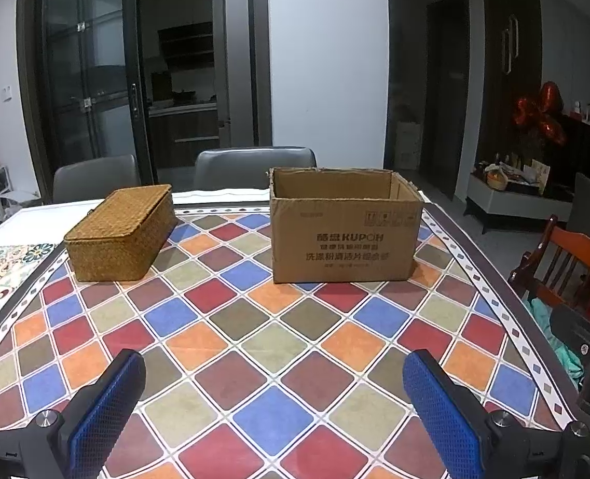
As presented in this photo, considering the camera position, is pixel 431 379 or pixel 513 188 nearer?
pixel 431 379

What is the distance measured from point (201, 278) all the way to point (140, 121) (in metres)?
1.441

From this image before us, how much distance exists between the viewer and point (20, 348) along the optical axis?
13.49 inches

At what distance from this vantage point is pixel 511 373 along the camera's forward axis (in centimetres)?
33.3

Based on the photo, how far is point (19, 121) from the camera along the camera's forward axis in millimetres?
1349

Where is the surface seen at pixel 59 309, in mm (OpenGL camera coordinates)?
(-404, -115, -431)

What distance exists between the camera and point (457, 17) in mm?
2264

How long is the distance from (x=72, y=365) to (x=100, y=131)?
1724 millimetres

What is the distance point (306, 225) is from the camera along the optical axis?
457 mm

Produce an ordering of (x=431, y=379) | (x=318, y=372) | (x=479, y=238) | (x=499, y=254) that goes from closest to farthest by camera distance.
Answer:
(x=431, y=379) → (x=318, y=372) → (x=499, y=254) → (x=479, y=238)

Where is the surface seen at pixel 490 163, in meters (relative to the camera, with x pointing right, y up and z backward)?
(1.630, 0.655, -2.255)

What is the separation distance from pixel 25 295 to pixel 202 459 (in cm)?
50.2

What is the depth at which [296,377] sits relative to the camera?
13.88 inches

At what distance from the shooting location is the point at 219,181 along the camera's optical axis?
0.921 m

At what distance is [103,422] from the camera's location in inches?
2.63

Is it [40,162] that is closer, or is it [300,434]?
[300,434]

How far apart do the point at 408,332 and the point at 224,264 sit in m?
0.332

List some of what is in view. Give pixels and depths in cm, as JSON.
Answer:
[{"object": "closed woven wicker box", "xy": [120, 231], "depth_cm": 48.5}, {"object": "chequered cloth", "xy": [257, 350], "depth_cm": 38.7}, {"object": "open brown cardboard box", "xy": [343, 234], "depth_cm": 46.8}]
